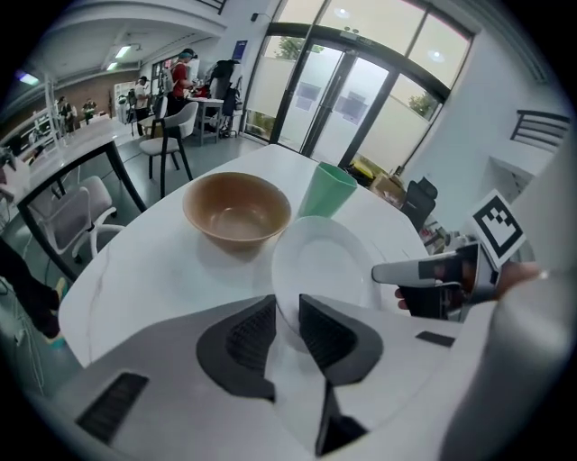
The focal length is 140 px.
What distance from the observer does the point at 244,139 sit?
2.700 meters

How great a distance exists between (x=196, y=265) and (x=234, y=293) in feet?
0.176

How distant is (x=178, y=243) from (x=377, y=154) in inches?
117.38

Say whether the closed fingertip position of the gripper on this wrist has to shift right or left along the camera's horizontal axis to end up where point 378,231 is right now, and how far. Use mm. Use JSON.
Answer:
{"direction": "right", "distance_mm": 225}

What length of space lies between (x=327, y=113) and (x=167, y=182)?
2720 millimetres

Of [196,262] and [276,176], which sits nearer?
[196,262]

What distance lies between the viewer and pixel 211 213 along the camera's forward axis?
176 mm

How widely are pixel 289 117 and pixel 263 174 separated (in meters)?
2.901

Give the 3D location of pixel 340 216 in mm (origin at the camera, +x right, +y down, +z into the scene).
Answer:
(118, -28, 287)

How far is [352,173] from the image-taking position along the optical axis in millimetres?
2164

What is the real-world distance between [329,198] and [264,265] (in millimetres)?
121

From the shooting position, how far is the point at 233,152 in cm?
206.2

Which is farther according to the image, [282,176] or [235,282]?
[282,176]

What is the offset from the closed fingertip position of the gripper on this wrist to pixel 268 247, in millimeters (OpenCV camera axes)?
(-33, -29, 74)

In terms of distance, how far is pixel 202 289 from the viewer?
0.123 metres

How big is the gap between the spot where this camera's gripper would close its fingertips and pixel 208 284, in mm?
93

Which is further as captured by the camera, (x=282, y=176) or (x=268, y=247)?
(x=282, y=176)

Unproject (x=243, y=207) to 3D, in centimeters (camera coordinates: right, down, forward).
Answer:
(-6.7, -3.4, 20.7)

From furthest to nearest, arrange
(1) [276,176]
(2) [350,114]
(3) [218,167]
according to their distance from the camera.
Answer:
(2) [350,114] > (1) [276,176] > (3) [218,167]

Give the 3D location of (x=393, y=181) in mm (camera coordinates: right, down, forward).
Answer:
(1683, -755, 1754)

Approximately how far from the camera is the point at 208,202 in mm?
170

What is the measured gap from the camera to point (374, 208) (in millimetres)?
404

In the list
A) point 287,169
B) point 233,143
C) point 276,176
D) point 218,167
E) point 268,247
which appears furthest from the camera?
point 233,143

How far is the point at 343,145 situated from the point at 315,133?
0.581 meters

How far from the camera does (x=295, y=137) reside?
2.492 m

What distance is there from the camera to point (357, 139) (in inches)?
79.83
